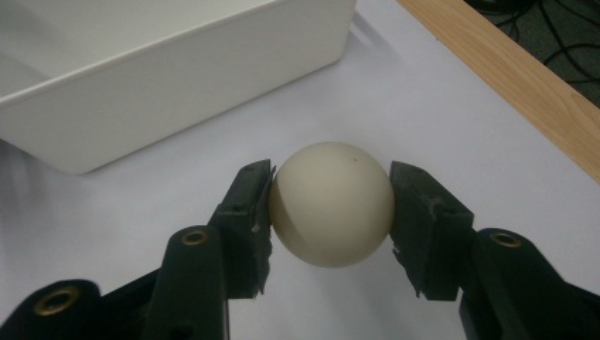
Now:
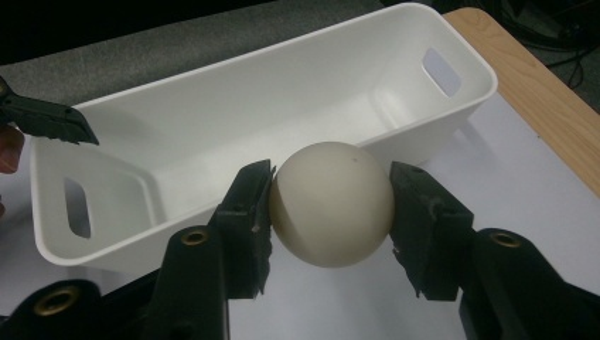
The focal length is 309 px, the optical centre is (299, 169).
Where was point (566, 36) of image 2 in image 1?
[502, 0]
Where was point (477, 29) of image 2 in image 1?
out of view
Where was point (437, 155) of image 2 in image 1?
[345, 58]
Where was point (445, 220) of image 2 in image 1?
on the gripper
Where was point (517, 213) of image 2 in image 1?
[415, 97]
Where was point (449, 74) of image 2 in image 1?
out of view
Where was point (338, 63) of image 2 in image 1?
out of view
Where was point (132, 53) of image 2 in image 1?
hidden
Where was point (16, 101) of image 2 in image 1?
moved
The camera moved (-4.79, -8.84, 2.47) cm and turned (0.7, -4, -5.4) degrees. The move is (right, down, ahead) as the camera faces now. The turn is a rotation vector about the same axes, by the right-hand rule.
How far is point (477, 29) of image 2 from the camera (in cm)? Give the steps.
Same point in image 1: out of view, so can't triangulate
Depth ≈ 38.5 cm
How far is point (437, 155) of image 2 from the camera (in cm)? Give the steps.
Same point in image 1: (345, 58)
Lens distortion: small
Corrected for the turn = (345, 58) rotated by (-0.7, 4, 5.4) degrees = (377, 67)
Disparity in y = 67 - 155 = -88 px
Pixels from centre = 67 - 169 = -102 px
Depth = (focal length * move down - pixels from centre * move ahead) / disparity = (309 * (-8.84) - (-102) * 2.47) / (-88) = (-2731.56 - (-251.94)) / (-88) = -2479.62 / (-88) = 28.2 cm
